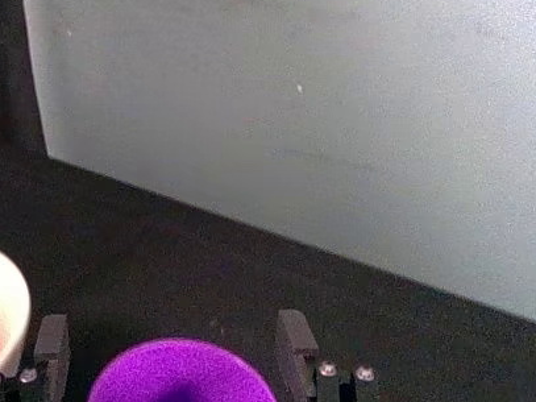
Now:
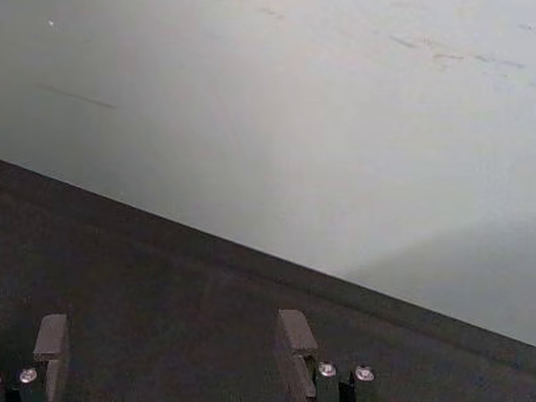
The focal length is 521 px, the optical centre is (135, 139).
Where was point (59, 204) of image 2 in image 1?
[354, 284]
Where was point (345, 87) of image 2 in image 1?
out of view
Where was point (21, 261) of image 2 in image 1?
[328, 348]
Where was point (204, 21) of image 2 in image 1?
[483, 67]
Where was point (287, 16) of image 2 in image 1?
out of view
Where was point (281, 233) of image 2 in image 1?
out of view
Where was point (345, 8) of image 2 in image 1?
out of view
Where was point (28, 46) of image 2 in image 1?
[276, 112]
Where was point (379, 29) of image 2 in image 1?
out of view
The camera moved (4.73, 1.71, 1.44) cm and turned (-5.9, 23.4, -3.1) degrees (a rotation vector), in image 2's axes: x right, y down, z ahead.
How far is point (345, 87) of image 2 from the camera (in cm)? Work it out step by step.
Same point in image 1: out of view, so can't triangulate
Estimated depth ≈ 62.4 cm
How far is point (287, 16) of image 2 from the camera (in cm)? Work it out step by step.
Same point in image 1: out of view, so can't triangulate
Estimated depth ≈ 61.2 cm
